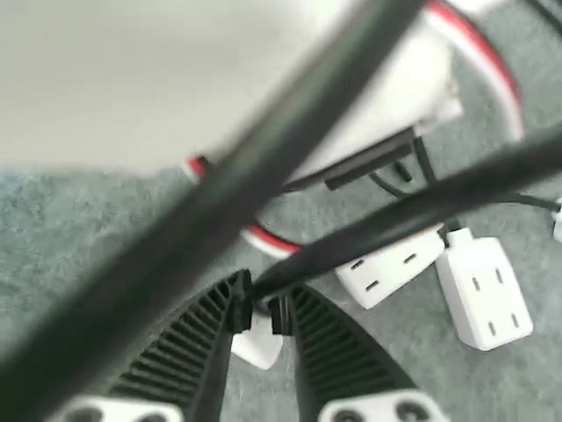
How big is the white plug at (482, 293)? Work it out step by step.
Actual span ~ 5.7 cm
Edge pixels: (460, 230), (501, 345)
Span in the image = sqrt((501 - 460)**2 + (345 - 230)**2) = 122 px
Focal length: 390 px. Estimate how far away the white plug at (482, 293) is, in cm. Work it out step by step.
Depth = focal length * actual span / span in the image = 390 * 5.7 / 122 = 18.2 cm
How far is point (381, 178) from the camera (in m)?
0.203
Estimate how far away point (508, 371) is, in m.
0.210
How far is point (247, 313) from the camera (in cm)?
11.4
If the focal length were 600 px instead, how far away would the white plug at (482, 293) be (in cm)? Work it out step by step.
Depth = focal length * actual span / span in the image = 600 * 5.7 / 122 = 28.0 cm
